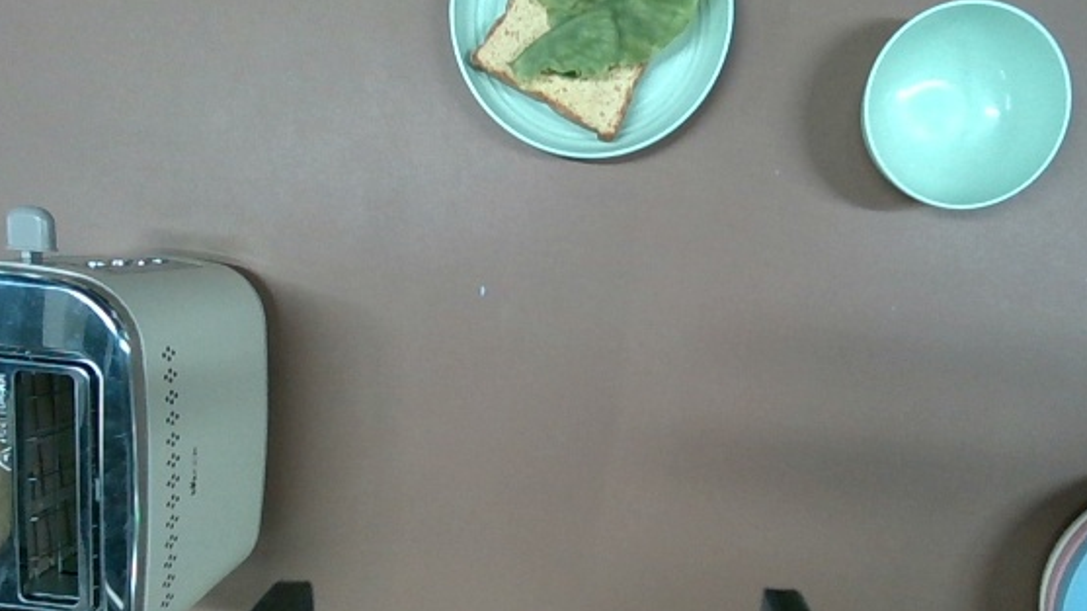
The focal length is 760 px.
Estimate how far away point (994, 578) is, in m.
0.60
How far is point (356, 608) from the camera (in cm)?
62.3
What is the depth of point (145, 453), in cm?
43.3
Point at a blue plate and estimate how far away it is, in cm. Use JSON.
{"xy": [682, 77], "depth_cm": 54.6}
